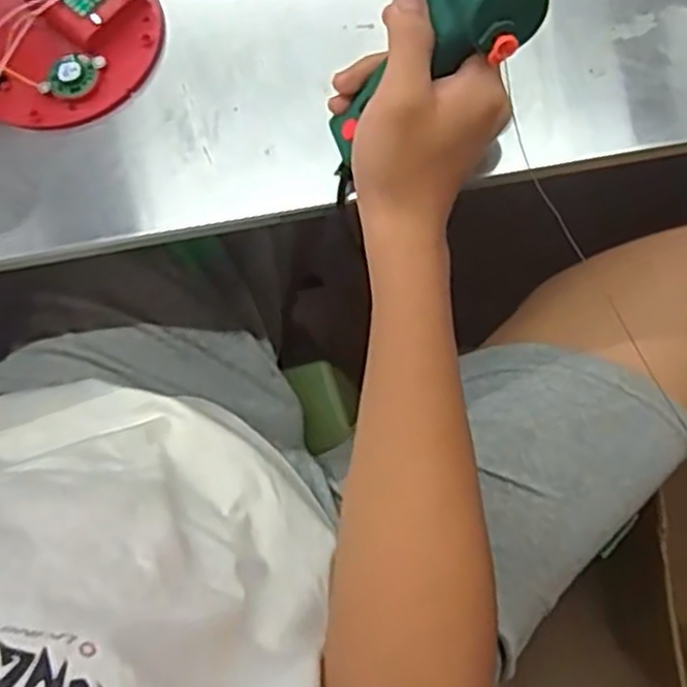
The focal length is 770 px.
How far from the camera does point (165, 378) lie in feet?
1.92

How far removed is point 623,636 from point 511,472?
0.69m

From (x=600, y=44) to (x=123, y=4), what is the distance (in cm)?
29.3

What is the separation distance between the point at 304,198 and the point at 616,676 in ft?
2.92

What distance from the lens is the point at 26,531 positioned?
367 millimetres

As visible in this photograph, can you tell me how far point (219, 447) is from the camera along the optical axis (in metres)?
0.51

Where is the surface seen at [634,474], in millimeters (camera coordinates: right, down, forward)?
(196, 87, 515)

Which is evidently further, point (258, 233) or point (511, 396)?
point (258, 233)

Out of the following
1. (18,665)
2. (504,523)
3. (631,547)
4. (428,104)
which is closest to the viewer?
(18,665)

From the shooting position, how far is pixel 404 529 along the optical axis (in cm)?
39.0

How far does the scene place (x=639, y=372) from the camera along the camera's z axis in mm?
511

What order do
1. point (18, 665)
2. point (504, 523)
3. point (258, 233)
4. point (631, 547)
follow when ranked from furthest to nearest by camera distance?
point (631, 547), point (258, 233), point (504, 523), point (18, 665)

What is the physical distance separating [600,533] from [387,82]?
34.1 cm

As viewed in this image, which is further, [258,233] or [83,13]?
[258,233]

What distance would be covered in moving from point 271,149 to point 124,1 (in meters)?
0.13

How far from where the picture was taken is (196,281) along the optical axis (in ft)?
1.94

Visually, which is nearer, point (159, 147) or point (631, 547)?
point (159, 147)

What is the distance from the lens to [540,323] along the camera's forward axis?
21.72 inches

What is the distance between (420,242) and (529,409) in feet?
0.59

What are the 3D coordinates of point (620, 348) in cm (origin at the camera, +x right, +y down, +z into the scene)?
(19.0, 0.3, 51.4)

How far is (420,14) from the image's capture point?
0.36 metres

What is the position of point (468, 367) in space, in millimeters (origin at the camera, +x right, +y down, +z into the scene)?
(94, 16, 572)

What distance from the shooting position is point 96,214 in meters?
0.46
